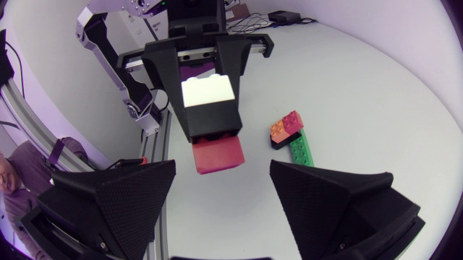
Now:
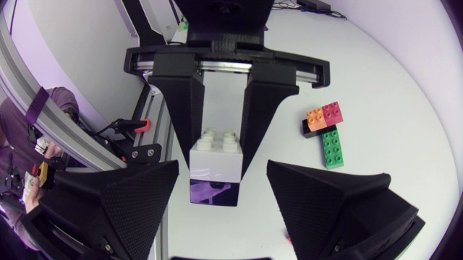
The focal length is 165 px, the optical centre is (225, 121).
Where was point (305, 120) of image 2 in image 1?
[270, 135]
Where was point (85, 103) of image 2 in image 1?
[94, 149]
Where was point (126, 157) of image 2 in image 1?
hidden
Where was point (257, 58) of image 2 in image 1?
moved
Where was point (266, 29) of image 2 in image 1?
hidden
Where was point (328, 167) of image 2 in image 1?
hidden
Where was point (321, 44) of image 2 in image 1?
[291, 56]
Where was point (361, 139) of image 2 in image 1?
[334, 137]
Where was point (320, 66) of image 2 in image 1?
moved
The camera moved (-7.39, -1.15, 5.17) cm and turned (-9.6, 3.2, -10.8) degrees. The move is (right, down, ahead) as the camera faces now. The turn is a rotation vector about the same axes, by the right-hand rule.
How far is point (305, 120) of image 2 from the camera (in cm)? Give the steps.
Same point in image 1: (270, 135)
Lens distortion: too large to triangulate
Depth by eye ≈ 28.2 cm
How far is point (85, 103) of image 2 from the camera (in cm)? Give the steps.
Same point in image 1: (94, 149)
Lens distortion: too large to triangulate
Depth by eye ≈ 92.7 cm
